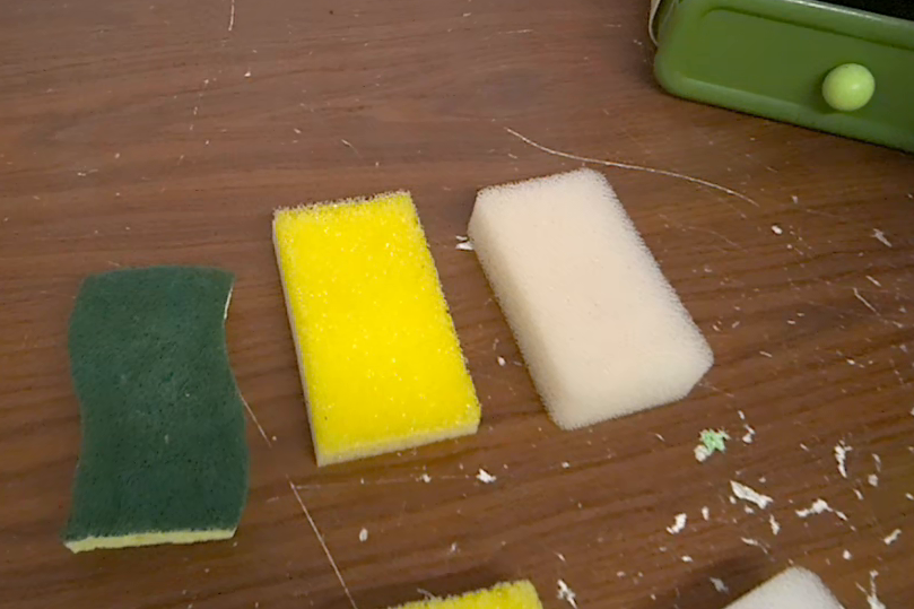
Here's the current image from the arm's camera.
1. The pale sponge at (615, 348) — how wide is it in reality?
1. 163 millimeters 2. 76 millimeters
2.
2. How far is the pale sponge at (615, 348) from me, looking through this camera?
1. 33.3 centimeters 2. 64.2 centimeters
1.
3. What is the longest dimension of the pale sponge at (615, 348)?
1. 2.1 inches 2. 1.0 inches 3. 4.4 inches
3.
